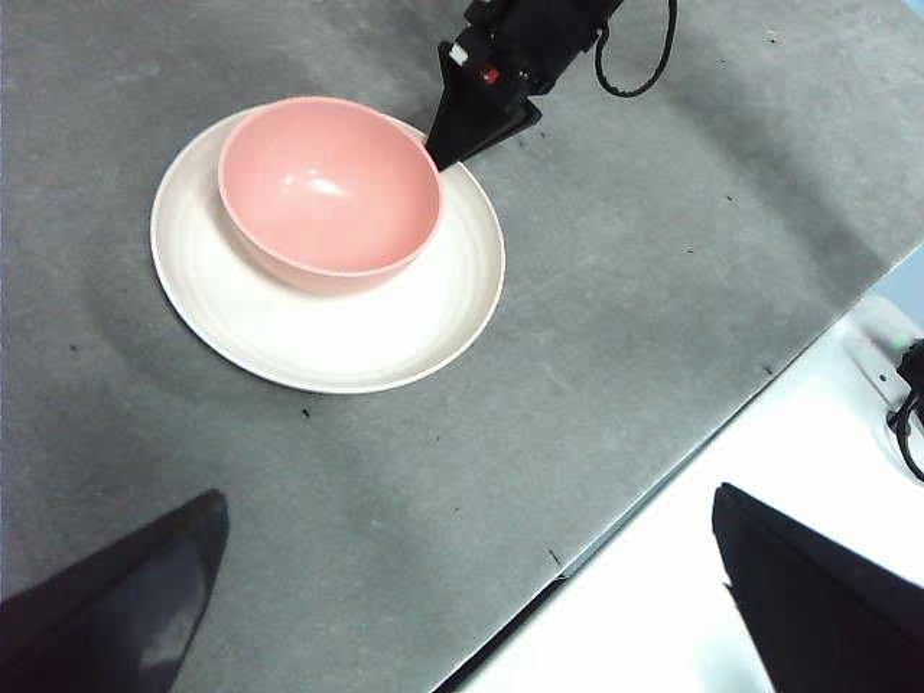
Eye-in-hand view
my fingertips and the bowl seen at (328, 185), less than 0.23 meters apart?
Answer: No
